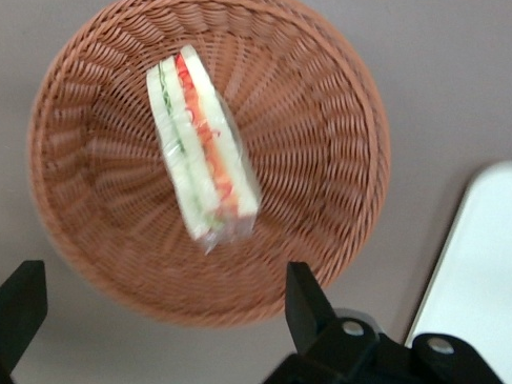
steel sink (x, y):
Not visible.
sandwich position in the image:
(200, 148)
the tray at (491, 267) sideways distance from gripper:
Right 297 millimeters.
